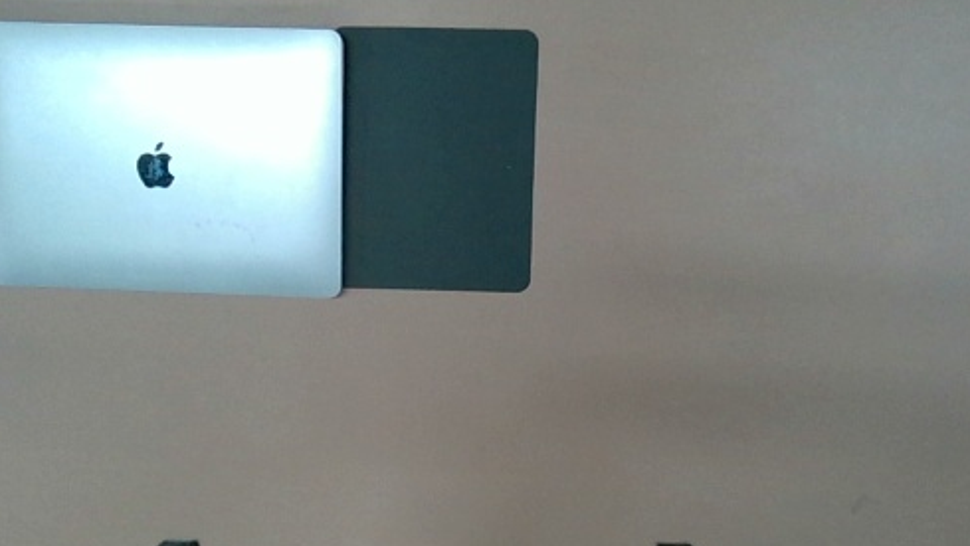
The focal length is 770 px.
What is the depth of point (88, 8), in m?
0.60
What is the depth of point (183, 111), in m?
0.60
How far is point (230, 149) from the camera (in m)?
0.61
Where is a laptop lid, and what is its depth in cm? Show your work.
Location: (149, 157)
Endpoints: (148, 290), (155, 27)
Span in the image = √((155 − 148)² + (290 − 27)²) = 263 px
Real span ≈ 21.0 cm
Depth = focal length × real span / span in the image = 770 × 21.0 / 263 = 61.5 cm
